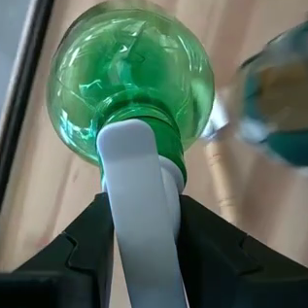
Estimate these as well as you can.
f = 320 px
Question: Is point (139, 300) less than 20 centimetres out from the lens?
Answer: yes

